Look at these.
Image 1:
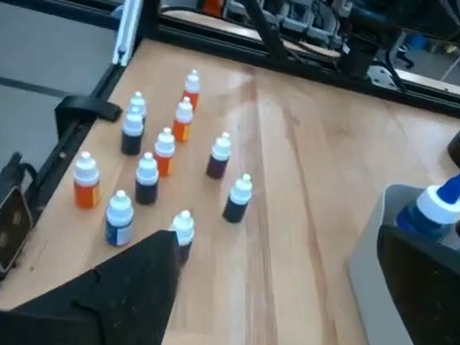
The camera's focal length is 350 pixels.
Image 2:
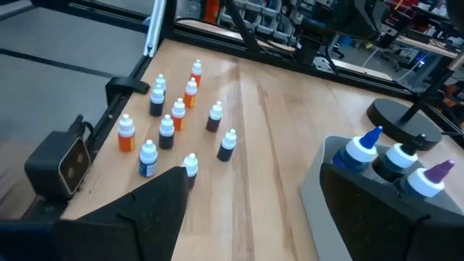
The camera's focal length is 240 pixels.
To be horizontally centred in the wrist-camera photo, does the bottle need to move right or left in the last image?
Left.
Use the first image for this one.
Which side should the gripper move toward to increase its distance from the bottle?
Left.
